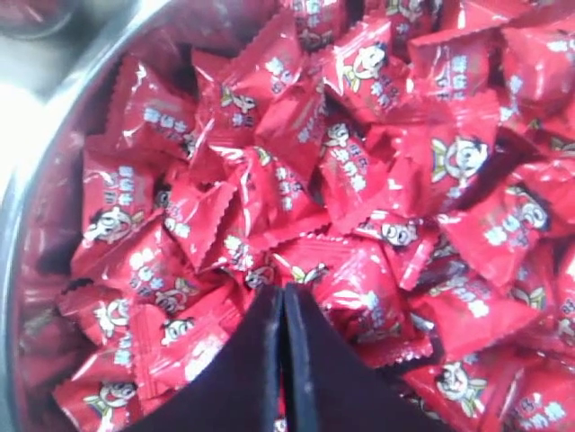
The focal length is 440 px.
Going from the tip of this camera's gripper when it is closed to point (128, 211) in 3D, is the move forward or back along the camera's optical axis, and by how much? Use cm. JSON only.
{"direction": "forward", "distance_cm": 2.1}

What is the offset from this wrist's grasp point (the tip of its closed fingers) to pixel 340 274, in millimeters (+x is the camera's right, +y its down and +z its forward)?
(16, -9, 8)

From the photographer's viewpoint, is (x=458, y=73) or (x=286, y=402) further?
(x=458, y=73)

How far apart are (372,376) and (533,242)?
0.069 meters

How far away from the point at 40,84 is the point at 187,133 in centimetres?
5.6

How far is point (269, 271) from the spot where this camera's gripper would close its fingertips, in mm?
21

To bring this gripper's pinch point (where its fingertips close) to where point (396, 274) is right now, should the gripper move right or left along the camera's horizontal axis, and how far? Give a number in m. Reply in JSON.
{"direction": "right", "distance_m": 0.033}

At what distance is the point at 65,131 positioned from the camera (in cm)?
13.2

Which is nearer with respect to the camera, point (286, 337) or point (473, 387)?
point (286, 337)

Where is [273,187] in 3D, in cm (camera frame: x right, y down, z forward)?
(-0.4, -0.3, 13.7)

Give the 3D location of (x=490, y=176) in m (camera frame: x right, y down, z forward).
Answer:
(0.057, -0.005, 0.124)

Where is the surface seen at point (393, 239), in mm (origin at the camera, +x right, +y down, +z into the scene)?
(31, 13, 129)

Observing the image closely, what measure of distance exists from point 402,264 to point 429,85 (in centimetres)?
5.3

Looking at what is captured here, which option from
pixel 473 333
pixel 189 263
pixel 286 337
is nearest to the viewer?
pixel 286 337

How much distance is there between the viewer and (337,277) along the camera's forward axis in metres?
0.128

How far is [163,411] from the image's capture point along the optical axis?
0.062 metres

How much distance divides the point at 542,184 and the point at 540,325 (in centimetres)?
4.0

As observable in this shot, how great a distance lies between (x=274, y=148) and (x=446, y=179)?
47 millimetres

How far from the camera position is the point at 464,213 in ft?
0.395

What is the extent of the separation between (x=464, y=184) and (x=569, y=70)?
0.044m

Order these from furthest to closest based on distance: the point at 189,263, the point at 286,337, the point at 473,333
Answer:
the point at 189,263
the point at 473,333
the point at 286,337

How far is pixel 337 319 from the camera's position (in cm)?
12.1

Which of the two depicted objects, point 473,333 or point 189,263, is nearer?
point 473,333

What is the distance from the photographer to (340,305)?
0.122 m

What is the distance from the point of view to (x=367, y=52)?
0.457 feet

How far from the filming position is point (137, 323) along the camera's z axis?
5.47 inches

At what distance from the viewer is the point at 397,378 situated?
0.125m
